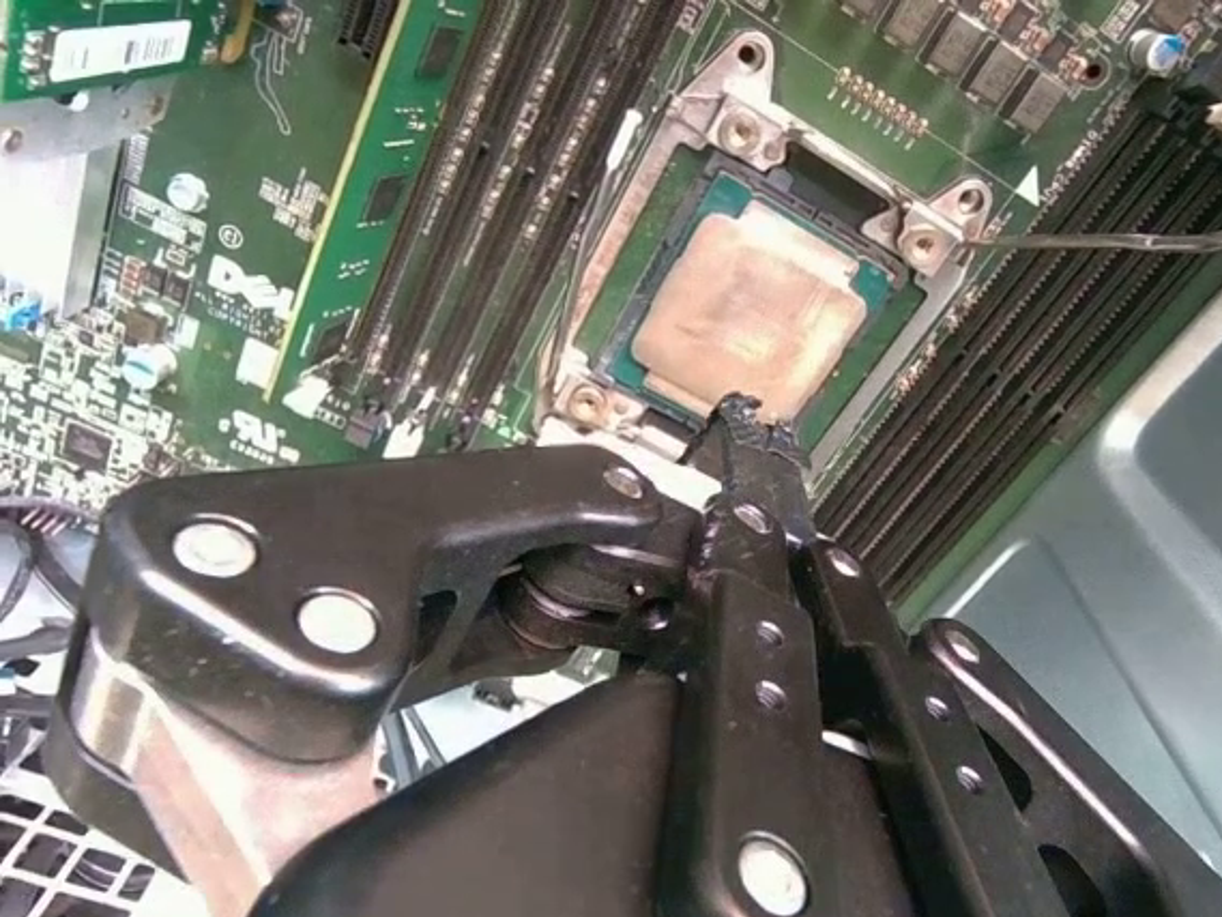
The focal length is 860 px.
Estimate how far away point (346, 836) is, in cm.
5.7
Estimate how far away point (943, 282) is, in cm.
19.2
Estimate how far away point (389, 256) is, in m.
0.186
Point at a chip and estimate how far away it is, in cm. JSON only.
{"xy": [757, 312], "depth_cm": 19.0}
